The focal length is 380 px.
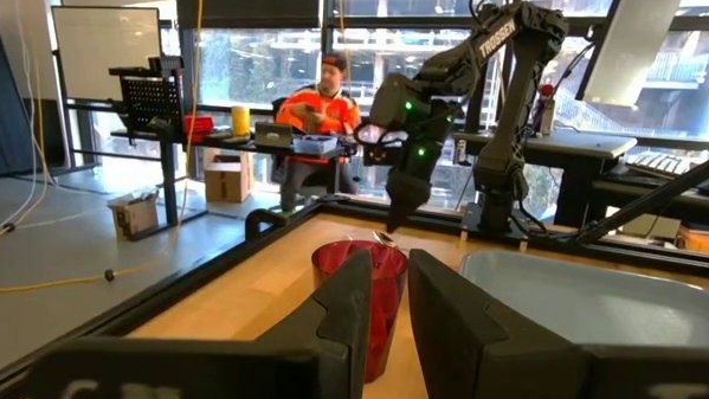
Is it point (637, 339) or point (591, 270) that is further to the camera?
point (591, 270)

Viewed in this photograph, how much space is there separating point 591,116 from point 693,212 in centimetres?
214.3

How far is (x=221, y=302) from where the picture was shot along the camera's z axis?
18.81 inches

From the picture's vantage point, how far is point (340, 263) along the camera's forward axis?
38.3cm

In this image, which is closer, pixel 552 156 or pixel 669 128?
pixel 552 156

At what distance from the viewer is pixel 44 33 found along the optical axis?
3.410 meters

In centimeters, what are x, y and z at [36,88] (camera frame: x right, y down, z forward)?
(-297.6, -104.0, 352.4)

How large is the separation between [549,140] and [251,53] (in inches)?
107.54

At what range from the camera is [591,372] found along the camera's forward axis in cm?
3.5

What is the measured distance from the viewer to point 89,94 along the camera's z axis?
3.150 metres

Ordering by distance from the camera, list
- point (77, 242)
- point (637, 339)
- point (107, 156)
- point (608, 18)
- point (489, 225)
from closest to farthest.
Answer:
1. point (637, 339)
2. point (489, 225)
3. point (608, 18)
4. point (77, 242)
5. point (107, 156)

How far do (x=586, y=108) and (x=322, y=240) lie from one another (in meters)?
2.741

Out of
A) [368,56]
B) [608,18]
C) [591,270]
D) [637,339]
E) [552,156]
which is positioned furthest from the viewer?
[368,56]

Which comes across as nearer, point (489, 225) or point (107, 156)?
point (489, 225)

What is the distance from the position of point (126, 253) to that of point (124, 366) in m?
2.727

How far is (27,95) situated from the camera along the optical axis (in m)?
3.591

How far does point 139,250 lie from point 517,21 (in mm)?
2492

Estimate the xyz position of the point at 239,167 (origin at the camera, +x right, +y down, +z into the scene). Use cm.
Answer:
(-92.2, -25.6, 306.5)

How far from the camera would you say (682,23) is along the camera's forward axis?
100.16 inches

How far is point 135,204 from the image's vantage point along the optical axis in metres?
2.504

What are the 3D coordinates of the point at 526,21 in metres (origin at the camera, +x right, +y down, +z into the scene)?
(0.273, -0.283, 0.607)

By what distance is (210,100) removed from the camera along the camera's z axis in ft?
11.100

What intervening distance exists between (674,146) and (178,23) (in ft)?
12.857
